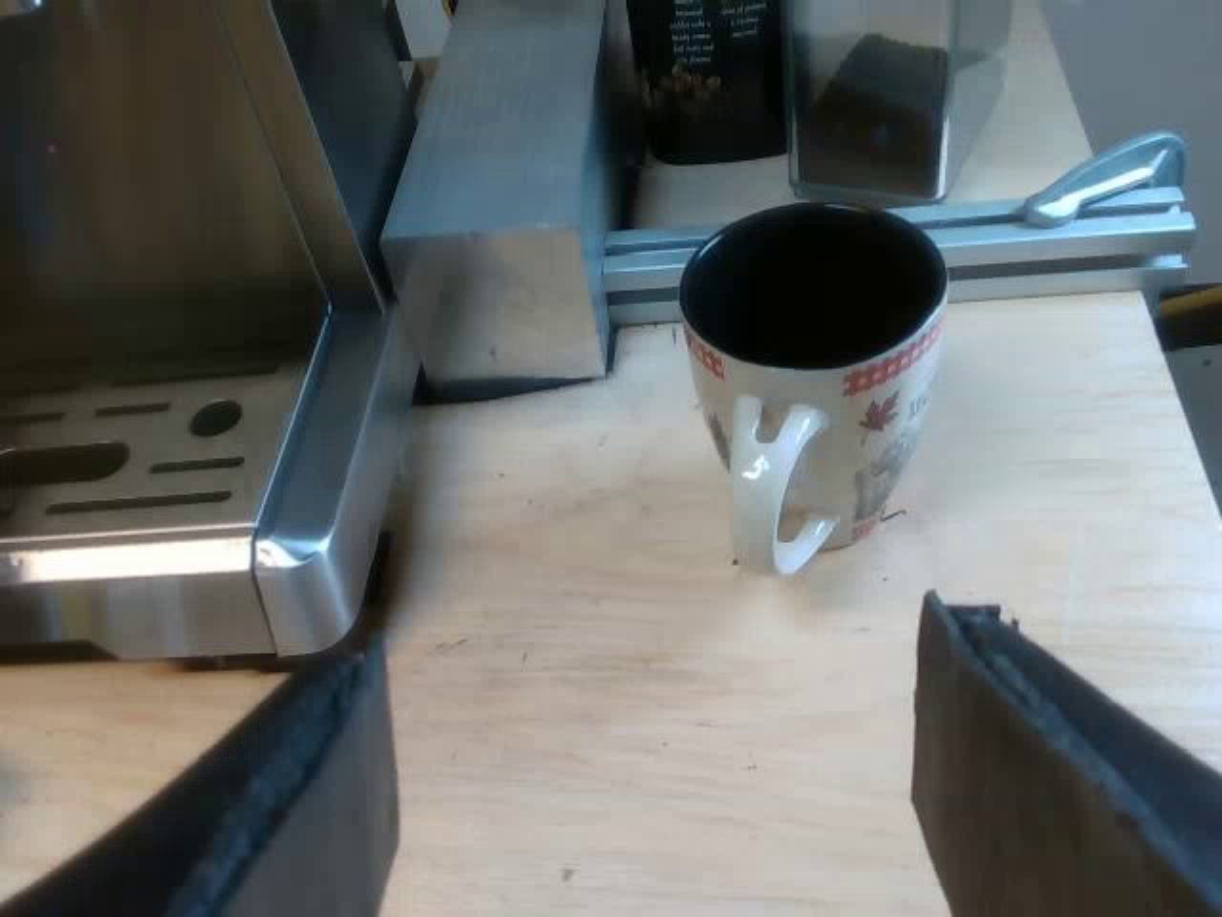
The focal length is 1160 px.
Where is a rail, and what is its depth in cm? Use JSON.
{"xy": [1051, 243], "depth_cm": 47.5}
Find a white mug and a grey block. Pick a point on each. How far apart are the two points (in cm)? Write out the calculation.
White mug: pixel (818, 371), depth ≈ 33.5 cm
Grey block: pixel (501, 191), depth ≈ 46.1 cm
Offset across the image ≈ 13.3 cm
Depth offset = 46.1 − 33.5 = 12.6 cm
Total distance = √(offset across the image² + depth offset²) = √(13.3² + 12.6²) = 18.3 cm
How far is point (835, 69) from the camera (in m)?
0.52
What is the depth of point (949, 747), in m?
0.11
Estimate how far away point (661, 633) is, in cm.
40.3
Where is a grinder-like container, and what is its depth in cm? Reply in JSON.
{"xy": [873, 94], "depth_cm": 51.5}
